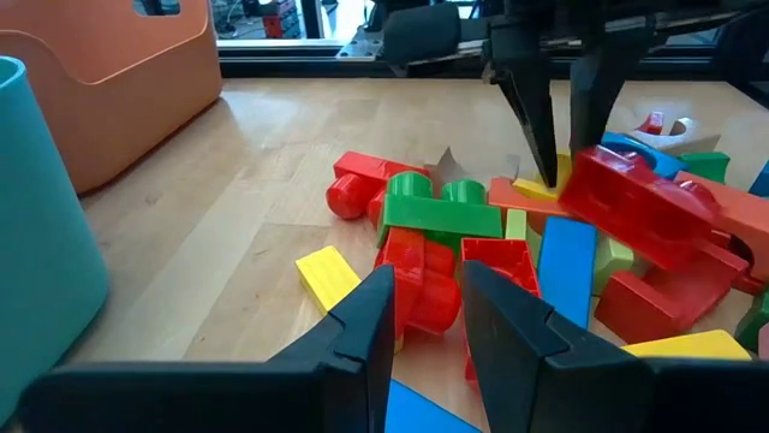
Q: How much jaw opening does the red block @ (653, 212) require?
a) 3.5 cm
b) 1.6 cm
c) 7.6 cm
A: a
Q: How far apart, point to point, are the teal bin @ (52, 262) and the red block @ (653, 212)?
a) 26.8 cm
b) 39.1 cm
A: a
